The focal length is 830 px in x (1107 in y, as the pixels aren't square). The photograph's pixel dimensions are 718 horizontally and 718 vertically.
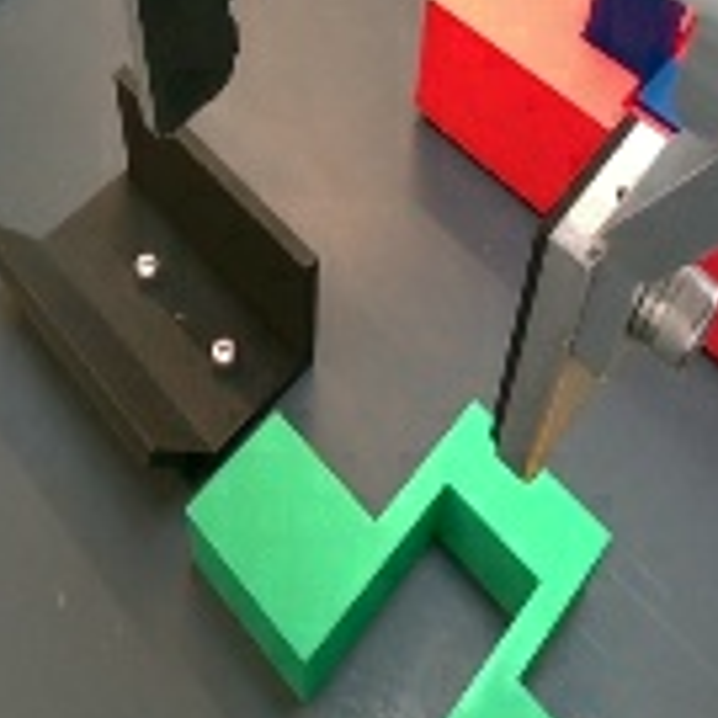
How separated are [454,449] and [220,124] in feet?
0.63

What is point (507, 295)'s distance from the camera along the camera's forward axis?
0.38 meters

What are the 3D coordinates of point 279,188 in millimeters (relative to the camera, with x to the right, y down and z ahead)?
(-39, -61, 401)

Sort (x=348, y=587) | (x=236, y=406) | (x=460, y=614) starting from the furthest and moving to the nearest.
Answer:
(x=236, y=406)
(x=460, y=614)
(x=348, y=587)

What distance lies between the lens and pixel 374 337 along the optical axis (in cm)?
36.3

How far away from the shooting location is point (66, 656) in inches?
11.36

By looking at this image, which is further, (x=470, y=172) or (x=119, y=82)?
(x=470, y=172)

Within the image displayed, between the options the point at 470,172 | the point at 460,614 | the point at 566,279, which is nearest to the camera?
the point at 566,279

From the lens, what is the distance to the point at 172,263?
0.37 meters

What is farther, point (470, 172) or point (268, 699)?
point (470, 172)

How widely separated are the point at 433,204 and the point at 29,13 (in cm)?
24.1

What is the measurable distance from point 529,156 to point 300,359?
13.0 cm

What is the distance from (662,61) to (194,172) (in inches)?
7.86

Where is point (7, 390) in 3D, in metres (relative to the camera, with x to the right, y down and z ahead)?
(-0.148, 0.010, 0.339)

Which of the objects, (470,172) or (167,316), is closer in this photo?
(167,316)

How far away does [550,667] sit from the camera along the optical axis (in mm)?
300

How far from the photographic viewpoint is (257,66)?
0.44 meters

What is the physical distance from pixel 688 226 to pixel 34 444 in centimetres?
28.4

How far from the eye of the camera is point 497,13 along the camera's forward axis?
383 mm

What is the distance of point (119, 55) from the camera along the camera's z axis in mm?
440

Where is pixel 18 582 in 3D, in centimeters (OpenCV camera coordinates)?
(-12.8, 6.3, 30.0)

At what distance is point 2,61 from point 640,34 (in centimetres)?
31.6

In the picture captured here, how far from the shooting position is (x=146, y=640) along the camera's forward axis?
0.963 ft
